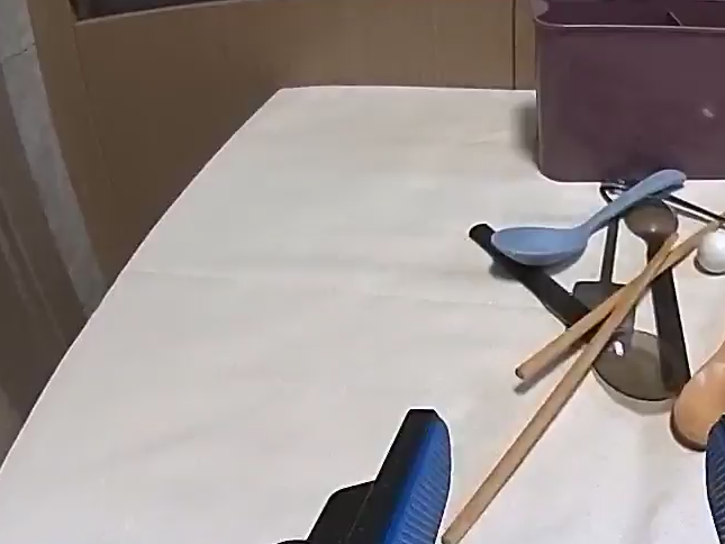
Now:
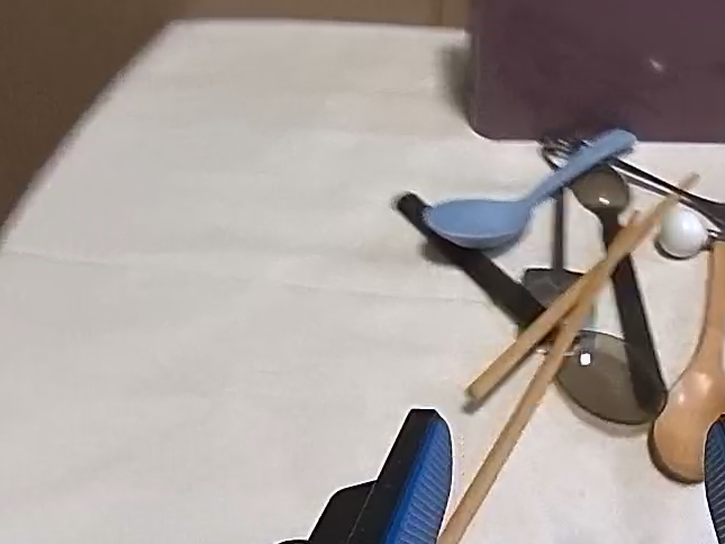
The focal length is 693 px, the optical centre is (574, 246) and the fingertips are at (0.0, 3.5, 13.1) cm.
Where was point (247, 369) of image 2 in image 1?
[333, 357]
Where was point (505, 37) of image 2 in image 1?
[564, 91]
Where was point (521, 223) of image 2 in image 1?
[576, 246]
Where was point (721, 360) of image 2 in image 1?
out of view
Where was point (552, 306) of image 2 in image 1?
[594, 310]
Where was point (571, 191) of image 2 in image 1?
[623, 221]
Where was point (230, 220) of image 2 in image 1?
[324, 246]
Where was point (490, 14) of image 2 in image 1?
[549, 71]
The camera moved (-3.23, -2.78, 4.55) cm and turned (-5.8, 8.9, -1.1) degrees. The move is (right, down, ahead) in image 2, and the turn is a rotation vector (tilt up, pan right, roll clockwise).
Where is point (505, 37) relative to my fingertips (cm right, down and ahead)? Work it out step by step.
Match in image 1: (564, 91)
Lens distortion: small
Without the rotation = (564, 91) rotated by (5.8, -8.9, 1.1) degrees = (457, 11)
Disparity in x = 457 − 505 = -48 px
Pixels from centre = 457 − 574 = -117 px
Depth = (focal length × move right − pixels from centre × move ahead) / disparity = (693 × (-3.23) − (-117) × 4.55) / (-48) = (-2238.39 − (-532.35)) / (-48) = -1706.04 / (-48) = 35.5 cm
Right of the camera ≈ -3.7 cm
Down from the camera ≈ -11.1 cm
Offset = (right, down, depth) − fingertips = (-3.7, -11.1, 35.5) − (0.0, 3.5, 13.1) = (-3.7, -14.6, 22.4) cm
Is that point where the fingertips would close? no
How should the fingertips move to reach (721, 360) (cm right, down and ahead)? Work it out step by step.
Match in image 1: out of view, so can't triangulate
Depth ≈ 27.4 cm
Right of the camera = (x − centre x) × depth / focal length = (721 − 574) × 27.4 / 693 = 5.8 cm
Down from the camera = (y − centre y) × depth / focal length = (360 − 246) × 27.4 / 693 = 4.5 cm
Offset = (right, down, depth) − fingertips = (5.8, 4.5, 27.4) − (0.0, 3.5, 13.1) = (5.8, 1.0, 14.3) cm
Is that point where the fingertips would close? no
